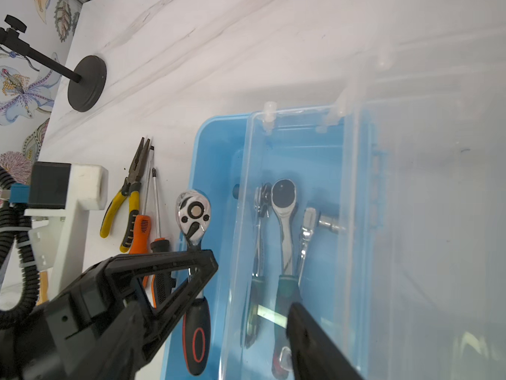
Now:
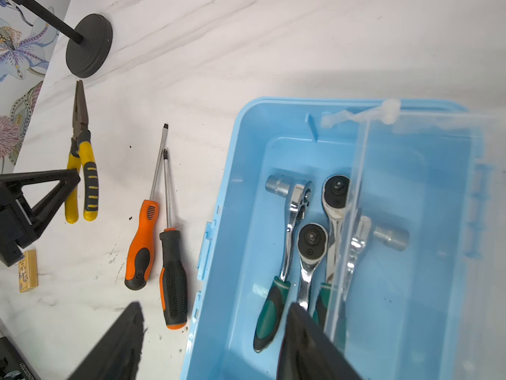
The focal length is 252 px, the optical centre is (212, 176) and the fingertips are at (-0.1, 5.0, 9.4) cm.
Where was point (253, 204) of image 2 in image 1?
[224, 211]
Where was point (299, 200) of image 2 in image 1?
[260, 202]
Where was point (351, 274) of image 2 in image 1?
[303, 260]
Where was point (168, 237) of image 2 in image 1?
[157, 246]
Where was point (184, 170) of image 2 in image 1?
[170, 185]
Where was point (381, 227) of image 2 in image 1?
[324, 215]
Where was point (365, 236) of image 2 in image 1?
[313, 225]
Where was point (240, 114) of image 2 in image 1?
[198, 133]
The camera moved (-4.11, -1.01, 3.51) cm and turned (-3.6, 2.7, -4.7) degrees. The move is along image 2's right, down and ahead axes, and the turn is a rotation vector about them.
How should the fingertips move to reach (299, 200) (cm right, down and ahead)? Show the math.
Match in image 1: (260, 202)
Lens distortion: small
Corrected for the turn = (260, 202) rotated by (3.6, -2.7, 4.7) degrees = (246, 189)
Parallax in x = 246 - 299 = -53 px
Pixels from centre = 246 - 212 = 34 px
Depth = (focal length * move right - pixels from centre * move ahead) / parallax = (252 * (-4.11) - 34 * 3.51) / (-53) = (-1035.72 - 119.34) / (-53) = -1155.06 / (-53) = 21.8 cm
Right of the camera = (x - centre x) * depth / focal length = (299 - 212) * 21.8 / 252 = 7.5 cm
Down from the camera = (y - centre y) * depth / focal length = (200 - 176) * 21.8 / 252 = 2.1 cm
Offset = (right, down, depth) - fingertips = (7.5, 2.1, 21.8) - (-0.1, 5.0, 9.4) = (7.6, -2.9, 12.4) cm
Is that point where the fingertips would close? no
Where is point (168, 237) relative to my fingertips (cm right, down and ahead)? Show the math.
Match in image 1: (157, 246)
Lens distortion: small
Corrected for the turn = (157, 246) rotated by (3.6, -2.7, 4.7) degrees = (140, 225)
Parallax in x = 140 - 168 = -28 px
Pixels from centre = 140 - 212 = -72 px
Depth = (focal length * move right - pixels from centre * move ahead) / parallax = (252 * (-4.11) - (-72) * 3.51) / (-28) = (-1035.72 - (-252.72)) / (-28) = -783 / (-28) = 28.0 cm
Right of the camera ~ -4.9 cm
Down from the camera ~ 6.5 cm
Offset = (right, down, depth) - fingertips = (-4.9, 6.5, 28.0) - (-0.1, 5.0, 9.4) = (-4.8, 1.5, 18.6) cm
Is that point where the fingertips would close? no
